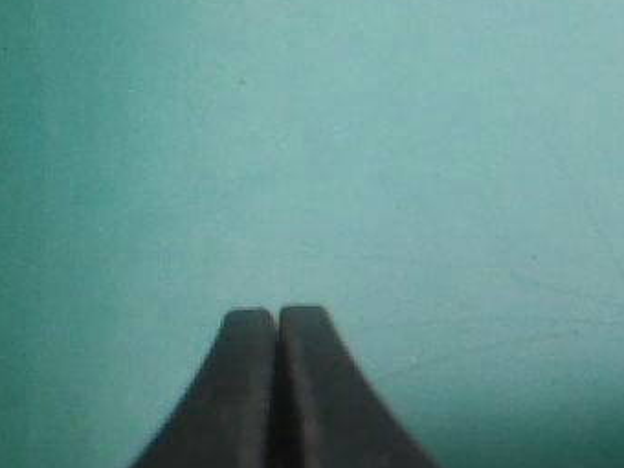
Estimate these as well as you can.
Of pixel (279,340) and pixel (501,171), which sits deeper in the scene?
Pixel (501,171) is the more distant one.
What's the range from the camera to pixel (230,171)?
Somewhere near 13.8 in.
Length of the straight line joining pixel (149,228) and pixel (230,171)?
They're about 1.5 in apart.
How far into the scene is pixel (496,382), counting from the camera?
It's 14.2 in away.
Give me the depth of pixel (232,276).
Depth: 13.5 in.
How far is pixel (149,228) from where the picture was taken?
Roughly 13.3 in from the viewpoint.
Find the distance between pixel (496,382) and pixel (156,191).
Around 5.9 in.
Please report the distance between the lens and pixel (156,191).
Roughly 13.5 in.
